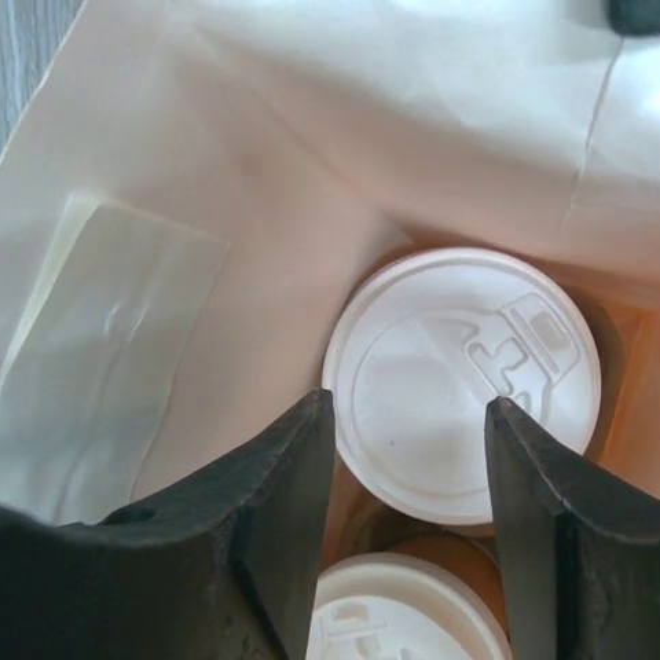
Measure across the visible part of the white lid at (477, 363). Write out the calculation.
True size ≈ 7.9 cm
Endpoints: (346, 462), (566, 297)
Size in the image = √((566 − 346)² + (462 − 297)²) = 275 px
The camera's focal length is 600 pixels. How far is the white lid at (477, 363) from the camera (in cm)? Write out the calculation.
Depth = focal length × true size ÷ size in the image = 600 × 7.9 ÷ 275 = 17.2 cm
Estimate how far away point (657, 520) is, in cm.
7.4
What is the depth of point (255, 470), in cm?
9.5
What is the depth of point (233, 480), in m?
0.091
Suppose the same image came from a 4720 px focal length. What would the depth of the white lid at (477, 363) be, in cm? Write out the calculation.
Depth = focal length × true size ÷ size in the image = 4720 × 7.9 ÷ 275 = 135.6 cm
